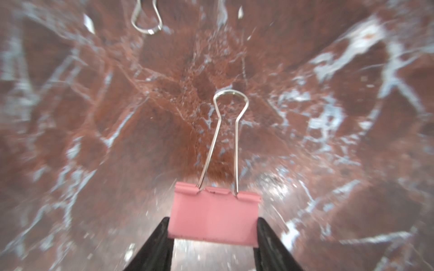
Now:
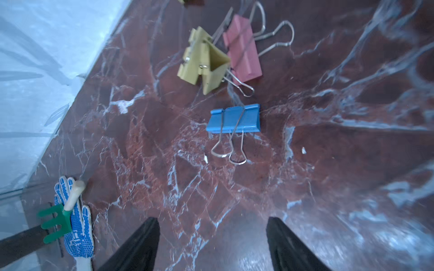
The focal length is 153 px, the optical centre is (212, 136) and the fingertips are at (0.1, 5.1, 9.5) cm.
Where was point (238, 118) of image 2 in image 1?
out of view
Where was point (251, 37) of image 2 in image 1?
out of view
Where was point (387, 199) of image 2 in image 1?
[313, 74]
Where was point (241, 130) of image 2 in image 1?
out of view
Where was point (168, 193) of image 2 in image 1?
[4, 98]
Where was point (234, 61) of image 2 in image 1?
out of view
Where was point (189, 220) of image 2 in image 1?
[57, 144]
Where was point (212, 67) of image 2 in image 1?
out of view
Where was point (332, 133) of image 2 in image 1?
out of view
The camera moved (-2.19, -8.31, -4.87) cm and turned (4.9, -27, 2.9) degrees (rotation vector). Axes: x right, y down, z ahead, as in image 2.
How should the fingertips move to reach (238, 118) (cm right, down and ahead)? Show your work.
Same point in image 1: out of view, so can't triangulate
Depth ≈ 14.8 cm
Right of the camera = (x − centre x) × depth / focal length = (238 − 212) × 14.8 / 153 = 2.5 cm
Down from the camera = (y − centre y) × depth / focal length = (118 − 136) × 14.8 / 153 = -1.7 cm
From the fingertips = (right, down, depth) − fingertips = (2.5, -1.7, 14.8) − (0.1, 5.1, 9.5) = (2.4, -6.8, 5.3) cm
Is that point where the fingertips would close? no
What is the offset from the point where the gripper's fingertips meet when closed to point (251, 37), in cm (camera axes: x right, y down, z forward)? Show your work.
Same point in image 1: out of view, so can't triangulate
Depth ≈ 14.1 cm
Right of the camera ≈ 3.6 cm
Down from the camera ≈ -8.5 cm
From the fingertips = (right, down, depth) − fingertips = (3.6, -8.5, 14.1) − (0.1, 5.1, 9.5) = (3.5, -13.6, 4.6) cm
Is that point where the fingertips would close? no
